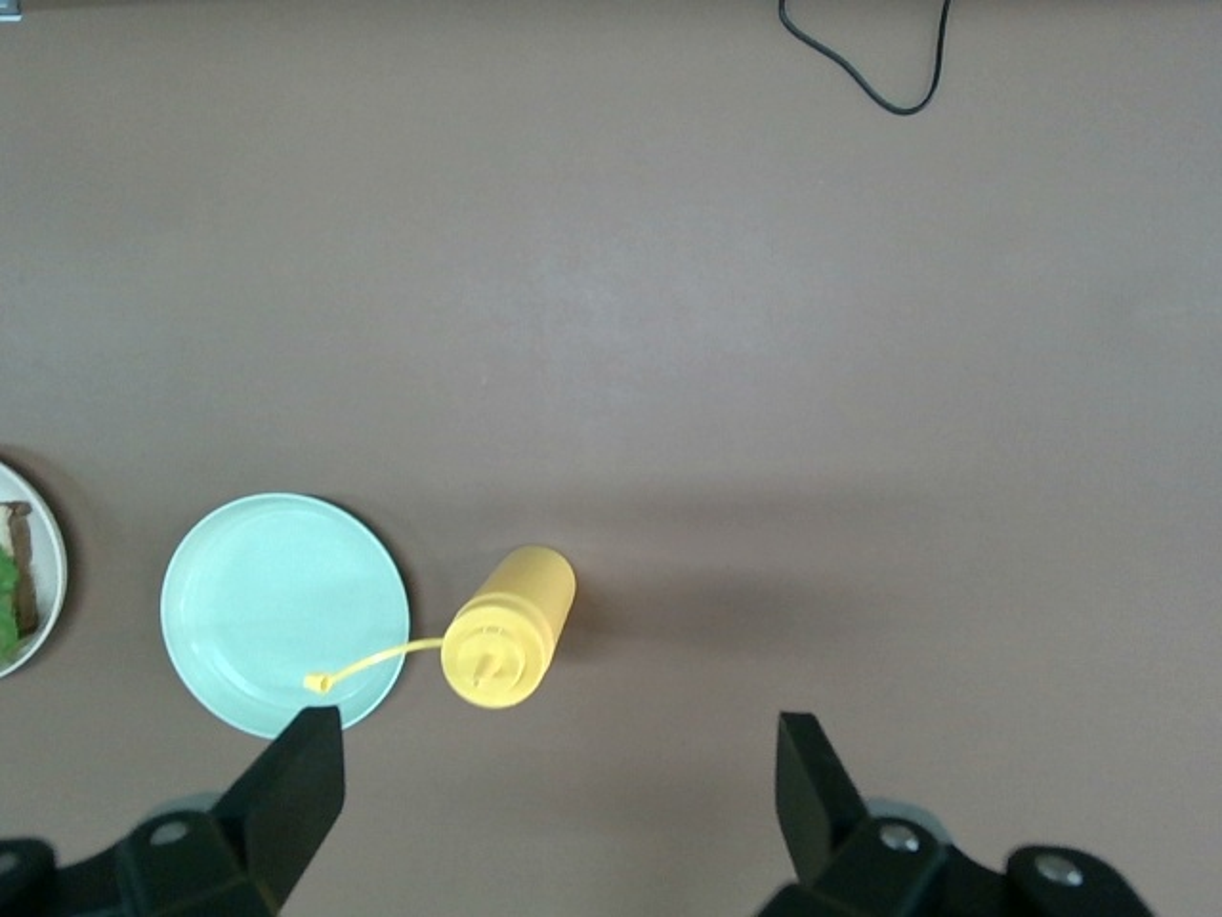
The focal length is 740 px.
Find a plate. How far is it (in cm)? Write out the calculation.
Position in the image: (281, 591)
Edge pixels: (162, 628), (404, 597)
Apparent size = √((404 − 162)² + (628 − 597)²) = 244 px
Real size ≈ 19.4 cm
Depth = focal length × real size ÷ apparent size = 740 × 19.4 ÷ 244 = 58.8 cm
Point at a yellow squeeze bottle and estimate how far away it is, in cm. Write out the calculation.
Position in the image: (499, 648)
Edge pixels: (468, 601), (554, 650)
Apparent size = √((554 − 468)² + (650 − 601)²) = 99 px
Real size ≈ 5.9 cm
Depth = focal length × real size ÷ apparent size = 740 × 5.9 ÷ 99 = 44.1 cm
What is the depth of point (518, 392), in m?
0.575
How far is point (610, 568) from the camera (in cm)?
58.6
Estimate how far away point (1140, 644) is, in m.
0.576
